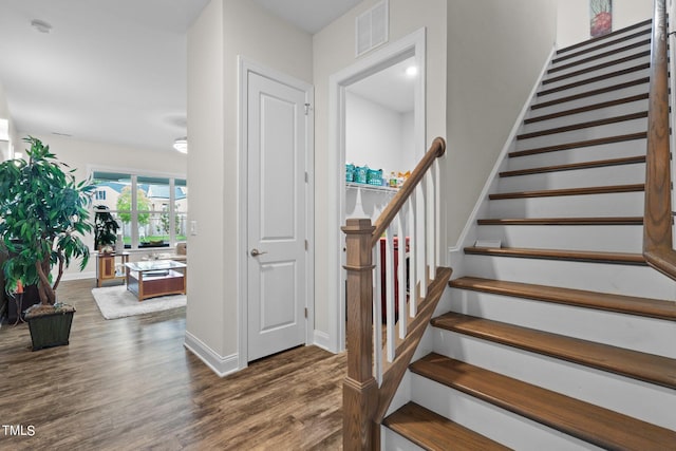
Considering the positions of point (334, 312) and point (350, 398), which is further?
point (334, 312)

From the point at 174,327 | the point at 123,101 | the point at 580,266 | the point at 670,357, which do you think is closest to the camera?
the point at 670,357

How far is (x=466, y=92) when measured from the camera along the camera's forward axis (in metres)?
2.22

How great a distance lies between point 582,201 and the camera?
209 cm

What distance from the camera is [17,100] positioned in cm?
458

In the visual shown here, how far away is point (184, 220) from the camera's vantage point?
8266 millimetres

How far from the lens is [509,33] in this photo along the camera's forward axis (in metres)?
2.78

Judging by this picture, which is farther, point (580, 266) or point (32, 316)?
point (32, 316)

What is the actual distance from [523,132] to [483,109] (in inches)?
31.8

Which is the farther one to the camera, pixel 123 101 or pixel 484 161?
pixel 123 101

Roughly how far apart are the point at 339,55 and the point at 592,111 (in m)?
2.15

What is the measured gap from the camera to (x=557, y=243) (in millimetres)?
2029

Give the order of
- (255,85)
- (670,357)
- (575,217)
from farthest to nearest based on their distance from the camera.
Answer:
(255,85) > (575,217) > (670,357)

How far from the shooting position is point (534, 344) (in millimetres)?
1499

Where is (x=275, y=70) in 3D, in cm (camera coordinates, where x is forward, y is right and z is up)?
(275, -53, 132)

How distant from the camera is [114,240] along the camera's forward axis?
7059 millimetres

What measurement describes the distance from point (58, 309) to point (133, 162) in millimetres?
5401

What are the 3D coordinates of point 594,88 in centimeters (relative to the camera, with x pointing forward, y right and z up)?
(297, 235, 126)

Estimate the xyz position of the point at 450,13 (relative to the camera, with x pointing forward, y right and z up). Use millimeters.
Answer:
(2066, 717, 1352)

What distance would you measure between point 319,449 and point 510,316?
122 cm

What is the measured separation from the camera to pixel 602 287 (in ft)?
5.54

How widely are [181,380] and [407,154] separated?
446 cm

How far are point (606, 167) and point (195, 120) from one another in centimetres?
317
